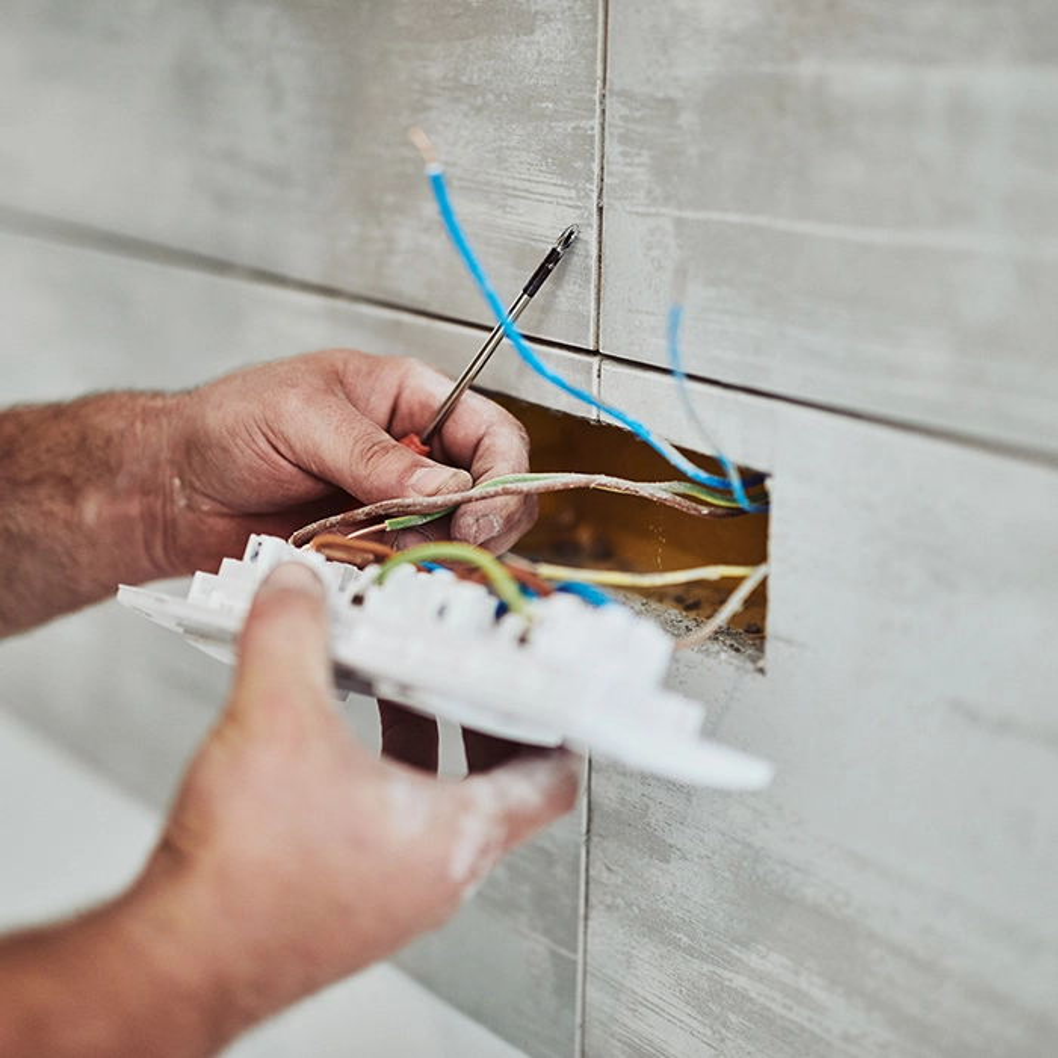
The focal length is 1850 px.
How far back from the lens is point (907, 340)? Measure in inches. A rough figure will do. 15 inches
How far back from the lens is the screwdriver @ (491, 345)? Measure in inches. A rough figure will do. 18 inches
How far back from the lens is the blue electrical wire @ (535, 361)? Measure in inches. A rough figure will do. 18 inches
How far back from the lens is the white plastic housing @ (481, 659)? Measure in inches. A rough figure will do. 14 inches
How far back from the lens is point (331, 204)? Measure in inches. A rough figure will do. 20 inches
